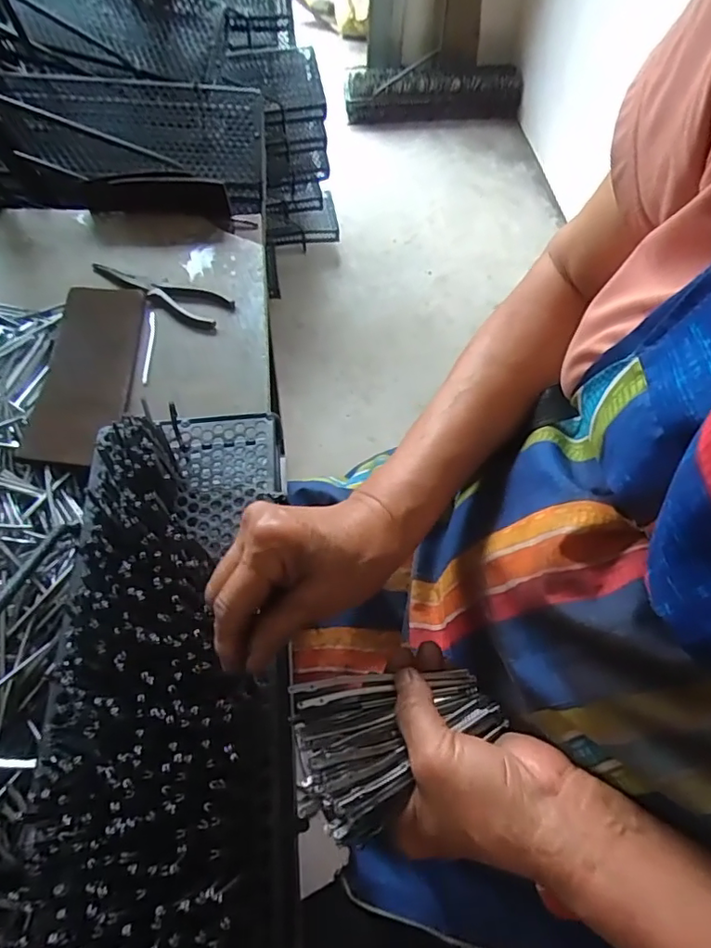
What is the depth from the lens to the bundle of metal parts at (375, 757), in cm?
29.2
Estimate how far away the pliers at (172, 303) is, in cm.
65.8
